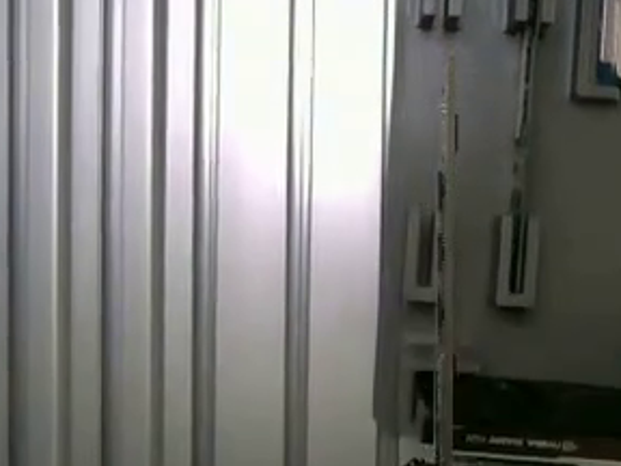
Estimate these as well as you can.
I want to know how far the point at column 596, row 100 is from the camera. The point at column 596, row 100 sits about 33.3 cm away.
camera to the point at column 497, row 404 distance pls The depth is 29.6 cm.
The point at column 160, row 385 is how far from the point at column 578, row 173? About 19.5 cm apart.
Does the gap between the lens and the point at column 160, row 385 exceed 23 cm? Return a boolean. true
